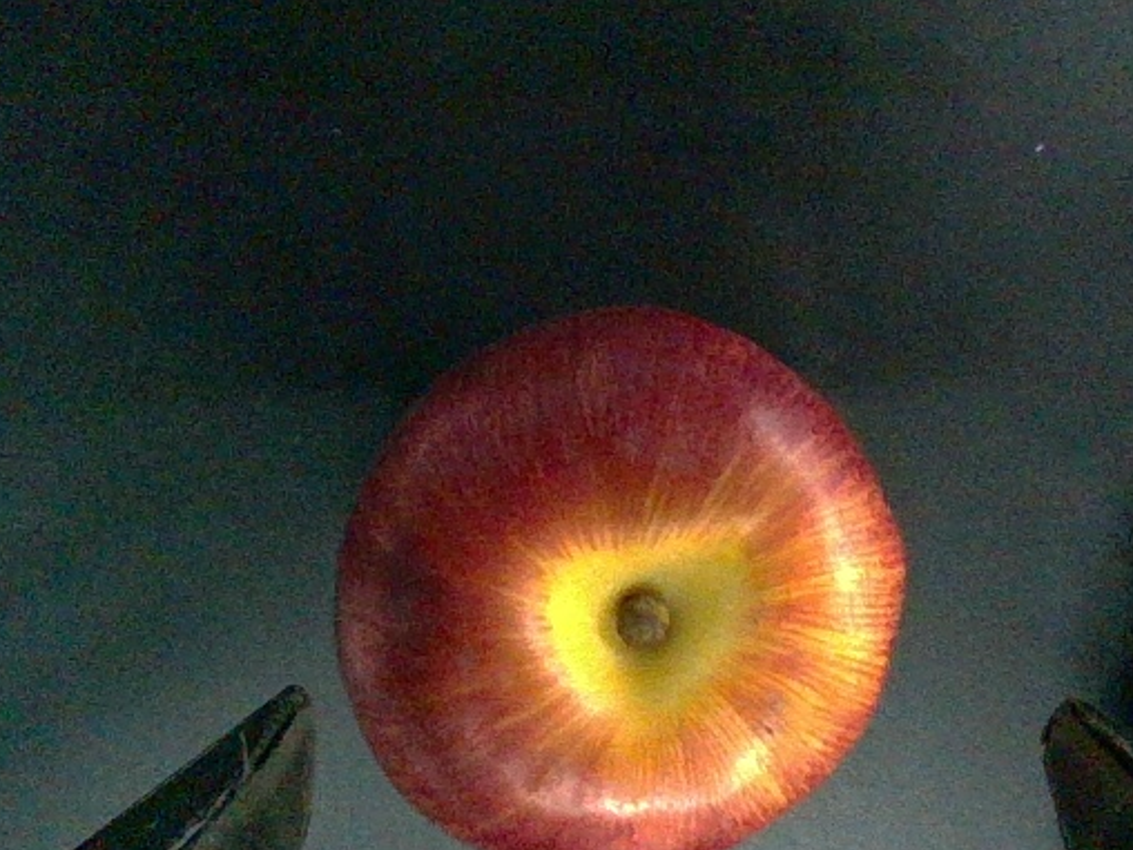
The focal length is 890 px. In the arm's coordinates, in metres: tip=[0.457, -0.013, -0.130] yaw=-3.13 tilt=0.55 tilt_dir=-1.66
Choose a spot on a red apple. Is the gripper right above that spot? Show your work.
Red apple: at (623, 594)
Going straight down, the gripper lands at: (677, 725)
Gap right in the image ≈ -0.007 m
Gap up in the image ≈ 0.015 m
Image right, in the arm's axes = (cos(yaw), sin(yaw)) = (cos(-3.13), sin(-3.13)) = (-1.000, -0.012)
Image up, in the arm's axes = (-sin(yaw), cos(yaw)) = (0.012, -1.000)
Move = gap right × image right + gap up × image up = -0.007 × (-1.000, -0.012) + 0.015 × (0.012, -1.000) = (0.007, -0.015) m
New position = tip + move = (0.457, -0.013) + (0.007, -0.015) = (0.464, -0.028) m
Distance to move = √(0.007² + (-0.015)²) = 0.017 m
Lined up (within 0.02 m)? 0.017 < 0.02, so yes
